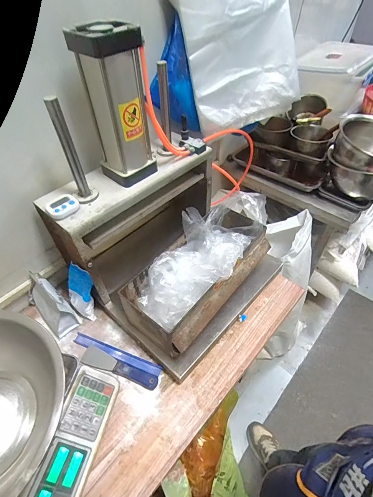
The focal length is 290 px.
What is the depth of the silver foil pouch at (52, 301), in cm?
82.0
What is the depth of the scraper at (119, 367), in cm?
73.6
